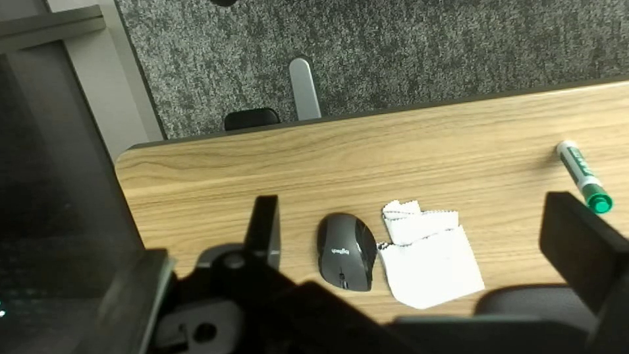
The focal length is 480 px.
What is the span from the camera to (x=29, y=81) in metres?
1.45

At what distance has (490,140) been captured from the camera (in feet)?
1.63

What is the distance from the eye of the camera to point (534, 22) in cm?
112.9

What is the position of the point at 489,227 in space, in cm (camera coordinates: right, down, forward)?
(19.6, 5.7, 53.8)

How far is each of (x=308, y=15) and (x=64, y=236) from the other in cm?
108.2

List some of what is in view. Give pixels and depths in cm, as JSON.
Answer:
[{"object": "mouse", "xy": [346, 251], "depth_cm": 55.3}, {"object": "white cloth", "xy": [431, 267], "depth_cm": 56.5}]

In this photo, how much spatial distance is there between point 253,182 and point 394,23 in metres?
0.79

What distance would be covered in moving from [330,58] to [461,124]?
0.84m

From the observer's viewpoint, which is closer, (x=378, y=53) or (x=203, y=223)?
(x=203, y=223)

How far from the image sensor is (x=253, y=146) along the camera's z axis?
1.891 feet

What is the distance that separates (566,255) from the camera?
147mm

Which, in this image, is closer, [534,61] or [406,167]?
[406,167]

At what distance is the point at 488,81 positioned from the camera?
121.2cm

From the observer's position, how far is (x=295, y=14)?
1.26 m

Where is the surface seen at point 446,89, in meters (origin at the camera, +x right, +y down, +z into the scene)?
(0.346, -0.229, 1.245)

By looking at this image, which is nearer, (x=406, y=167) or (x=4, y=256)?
(x=406, y=167)

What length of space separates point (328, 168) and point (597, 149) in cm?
28.0

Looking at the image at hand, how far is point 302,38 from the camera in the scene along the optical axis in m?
1.29
